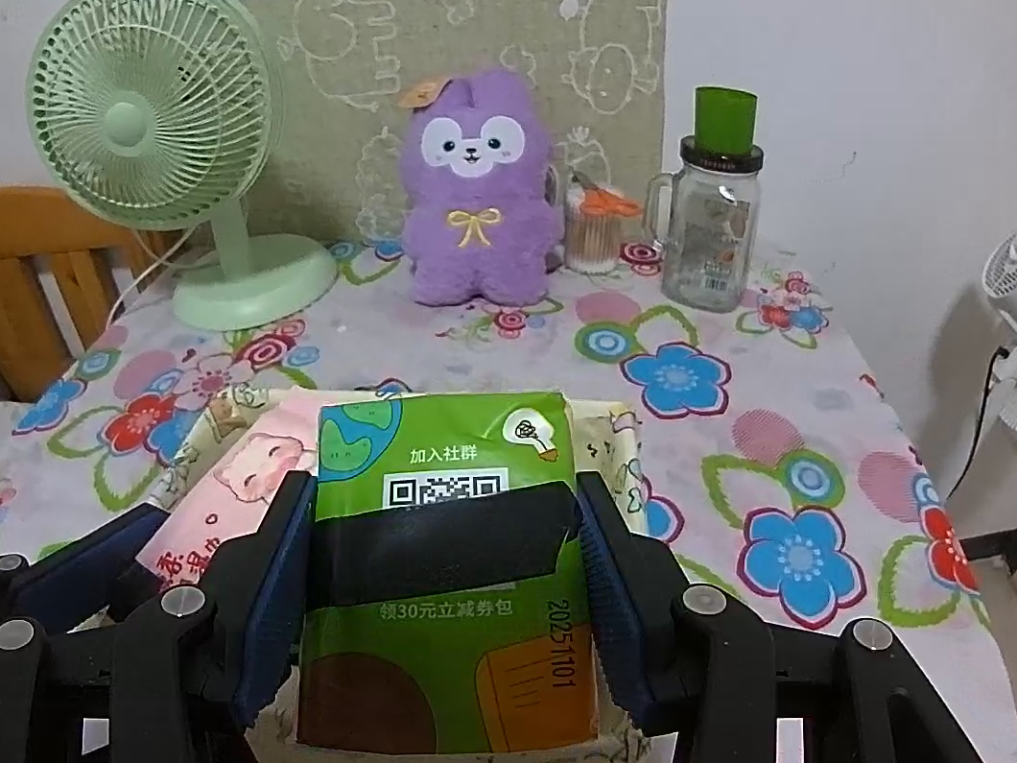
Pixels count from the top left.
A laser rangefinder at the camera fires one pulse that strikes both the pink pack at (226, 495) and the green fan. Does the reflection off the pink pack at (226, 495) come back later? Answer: No.
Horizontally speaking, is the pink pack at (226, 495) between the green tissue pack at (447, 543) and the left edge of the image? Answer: Yes.
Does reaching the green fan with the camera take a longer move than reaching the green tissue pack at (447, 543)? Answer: Yes.
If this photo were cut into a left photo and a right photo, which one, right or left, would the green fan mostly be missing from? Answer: Right.
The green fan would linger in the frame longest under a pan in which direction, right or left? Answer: Left.
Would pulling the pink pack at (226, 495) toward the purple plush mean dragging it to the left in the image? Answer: No.
